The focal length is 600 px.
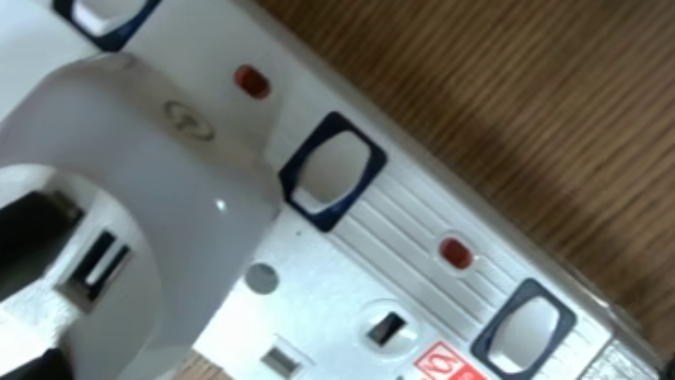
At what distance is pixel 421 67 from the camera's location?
134 mm

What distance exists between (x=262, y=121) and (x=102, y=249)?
41 mm

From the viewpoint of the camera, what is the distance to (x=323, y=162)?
4.81 inches

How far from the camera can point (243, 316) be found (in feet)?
0.437

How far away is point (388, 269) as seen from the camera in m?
0.126

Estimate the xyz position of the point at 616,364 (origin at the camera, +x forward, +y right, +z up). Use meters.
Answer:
(0.131, 0.062, -0.039)

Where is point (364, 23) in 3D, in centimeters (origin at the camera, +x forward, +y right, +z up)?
(13.3, 0.6, 3.7)

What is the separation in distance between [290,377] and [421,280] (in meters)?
0.038

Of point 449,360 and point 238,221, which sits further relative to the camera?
point 449,360

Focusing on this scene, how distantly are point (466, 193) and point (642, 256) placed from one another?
4.8cm

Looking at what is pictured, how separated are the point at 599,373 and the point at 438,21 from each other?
0.085 metres

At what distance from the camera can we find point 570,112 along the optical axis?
0.133 metres

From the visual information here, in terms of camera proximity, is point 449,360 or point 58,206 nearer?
point 58,206

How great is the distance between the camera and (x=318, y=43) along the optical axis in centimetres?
13.6

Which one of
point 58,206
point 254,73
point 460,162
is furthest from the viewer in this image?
point 460,162

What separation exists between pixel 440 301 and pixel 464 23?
6.0 centimetres

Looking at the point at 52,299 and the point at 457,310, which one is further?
the point at 457,310

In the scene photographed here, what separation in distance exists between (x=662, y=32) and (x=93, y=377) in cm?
12.9

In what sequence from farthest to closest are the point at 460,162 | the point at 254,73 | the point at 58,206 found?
the point at 460,162, the point at 254,73, the point at 58,206

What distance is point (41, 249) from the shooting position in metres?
0.088

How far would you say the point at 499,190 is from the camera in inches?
5.56

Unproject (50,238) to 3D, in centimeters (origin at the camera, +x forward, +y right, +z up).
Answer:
(8.9, -4.1, -0.7)

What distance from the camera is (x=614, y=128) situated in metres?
0.133
